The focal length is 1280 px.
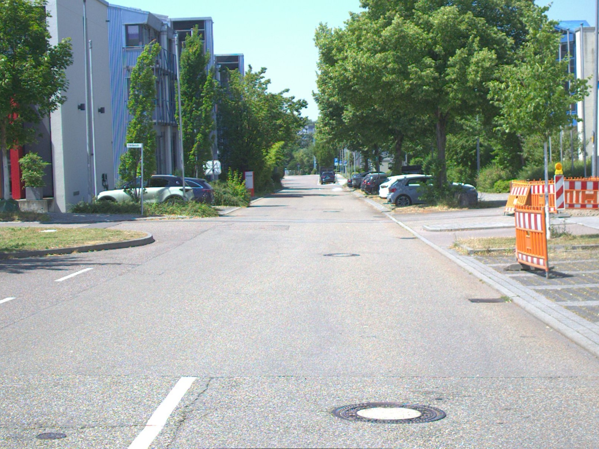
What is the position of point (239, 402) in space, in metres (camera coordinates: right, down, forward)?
(-0.44, 1.29, 9.31)

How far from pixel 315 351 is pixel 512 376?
2281 millimetres

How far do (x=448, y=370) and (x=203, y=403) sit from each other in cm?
254

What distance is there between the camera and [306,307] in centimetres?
1638

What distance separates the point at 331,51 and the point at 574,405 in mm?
45390

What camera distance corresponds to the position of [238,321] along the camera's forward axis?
14.7 m

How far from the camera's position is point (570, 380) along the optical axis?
10496mm

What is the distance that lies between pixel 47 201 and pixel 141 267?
2781cm

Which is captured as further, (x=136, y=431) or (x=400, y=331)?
(x=400, y=331)

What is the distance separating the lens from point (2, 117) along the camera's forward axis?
46.2 meters

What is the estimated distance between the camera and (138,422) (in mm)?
8601

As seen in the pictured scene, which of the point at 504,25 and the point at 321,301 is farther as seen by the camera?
the point at 504,25

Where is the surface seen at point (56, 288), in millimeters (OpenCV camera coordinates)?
(-3628, 948, 19122)

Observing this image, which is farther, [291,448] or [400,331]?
[400,331]

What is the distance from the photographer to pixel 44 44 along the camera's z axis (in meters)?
46.8

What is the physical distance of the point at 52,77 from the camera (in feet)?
150

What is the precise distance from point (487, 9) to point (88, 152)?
1758 cm

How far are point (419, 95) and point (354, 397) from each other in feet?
147

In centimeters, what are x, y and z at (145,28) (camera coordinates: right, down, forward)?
(-879, -1109, 7304)

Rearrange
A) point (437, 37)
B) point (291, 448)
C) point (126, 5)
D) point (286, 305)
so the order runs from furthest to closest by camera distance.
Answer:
point (126, 5), point (437, 37), point (286, 305), point (291, 448)

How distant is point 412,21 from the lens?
162 ft

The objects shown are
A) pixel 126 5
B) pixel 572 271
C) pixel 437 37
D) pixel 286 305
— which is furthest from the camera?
pixel 126 5

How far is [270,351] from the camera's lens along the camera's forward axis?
12158 millimetres
